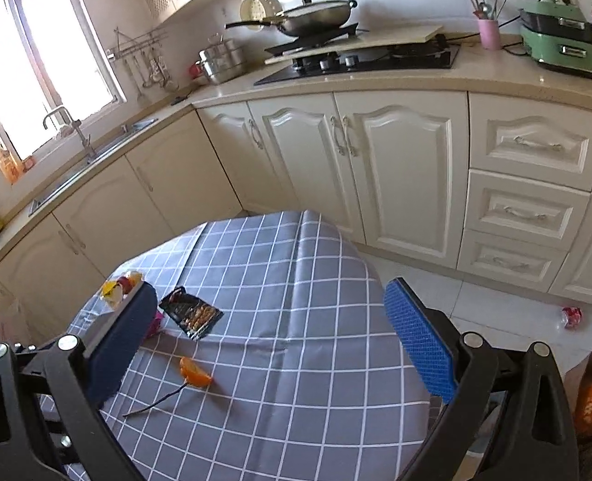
1. If you measured straight from pixel (173, 337) to pixel (204, 339) with a ruler, what would you get? No need to be exact. Reply in plain English.
A string stretched from pixel (173, 337) to pixel (204, 339) would measure 51 mm.
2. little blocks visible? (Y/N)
N.
3. Is the black wrapper at (193, 313) nearer the camera than pixel (119, 65), or is it the reverse? Reply in plain English.
Checking the black wrapper at (193, 313) against pixel (119, 65), the one with less depth is the black wrapper at (193, 313).
4. How far back from the lens is pixel (404, 60)? No need to be exact. Reply in plain English.
Looking through the camera, pixel (404, 60) is about 726 mm away.
